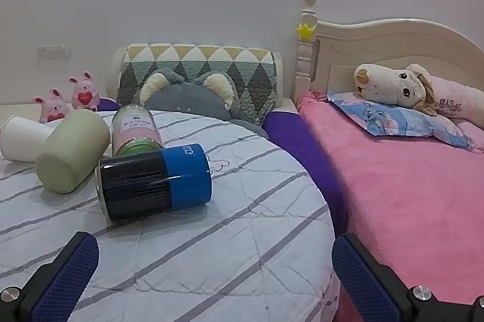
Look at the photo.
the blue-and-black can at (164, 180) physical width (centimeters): 6.0
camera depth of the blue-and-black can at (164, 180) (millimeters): 260
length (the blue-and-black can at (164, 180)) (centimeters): 10.9
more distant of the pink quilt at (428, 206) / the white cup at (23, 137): pink quilt
